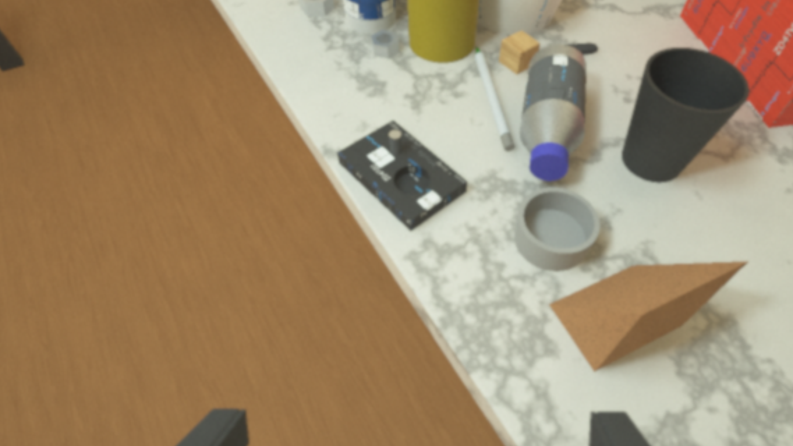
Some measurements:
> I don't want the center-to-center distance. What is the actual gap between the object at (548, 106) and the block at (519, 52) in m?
0.020 m.
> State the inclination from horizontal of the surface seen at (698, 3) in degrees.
90 deg.
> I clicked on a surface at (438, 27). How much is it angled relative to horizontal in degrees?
90 deg.
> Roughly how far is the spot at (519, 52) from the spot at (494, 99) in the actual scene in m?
0.057 m.
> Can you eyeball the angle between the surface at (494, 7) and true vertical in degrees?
12 deg.
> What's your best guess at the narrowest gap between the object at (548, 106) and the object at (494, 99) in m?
0.008 m.
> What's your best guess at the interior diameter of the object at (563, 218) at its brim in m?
0.051 m.
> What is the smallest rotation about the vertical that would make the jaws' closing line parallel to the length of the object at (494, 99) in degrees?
80 deg.
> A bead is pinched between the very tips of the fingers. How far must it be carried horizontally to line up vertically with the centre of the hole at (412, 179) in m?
0.229 m.
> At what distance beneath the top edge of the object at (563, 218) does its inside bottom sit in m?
0.021 m.
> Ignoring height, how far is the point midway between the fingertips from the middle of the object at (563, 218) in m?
0.207 m.
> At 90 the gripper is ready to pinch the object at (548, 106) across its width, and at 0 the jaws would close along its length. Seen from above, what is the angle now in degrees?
80 deg.
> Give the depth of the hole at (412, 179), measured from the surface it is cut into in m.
0.010 m.
